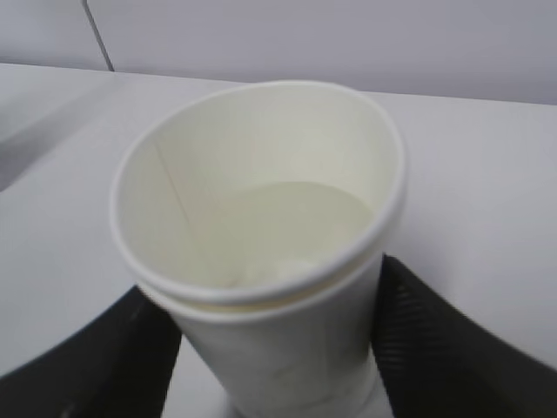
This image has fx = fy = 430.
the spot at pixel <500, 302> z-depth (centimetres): 16
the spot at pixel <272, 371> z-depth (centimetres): 10
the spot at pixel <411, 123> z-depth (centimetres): 26
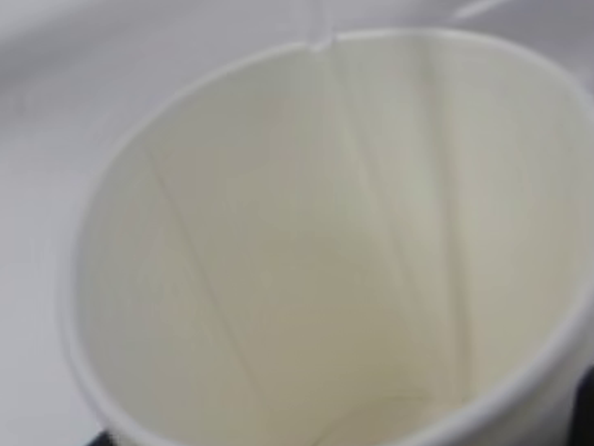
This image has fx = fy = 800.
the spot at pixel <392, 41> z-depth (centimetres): 12
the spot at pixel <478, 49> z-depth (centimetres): 11
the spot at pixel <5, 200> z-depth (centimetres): 32
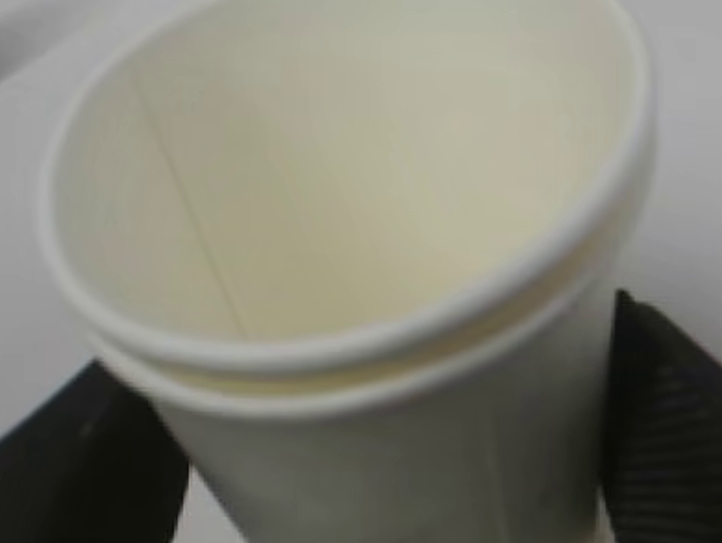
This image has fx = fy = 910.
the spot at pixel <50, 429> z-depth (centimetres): 9
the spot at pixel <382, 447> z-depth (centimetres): 8
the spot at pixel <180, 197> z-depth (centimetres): 12
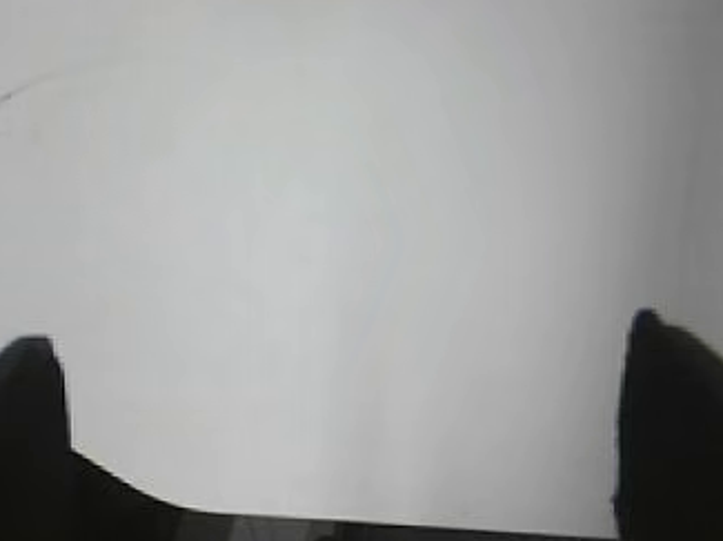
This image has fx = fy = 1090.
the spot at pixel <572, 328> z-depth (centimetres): 31
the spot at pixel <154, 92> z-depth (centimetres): 29
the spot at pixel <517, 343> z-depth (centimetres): 31
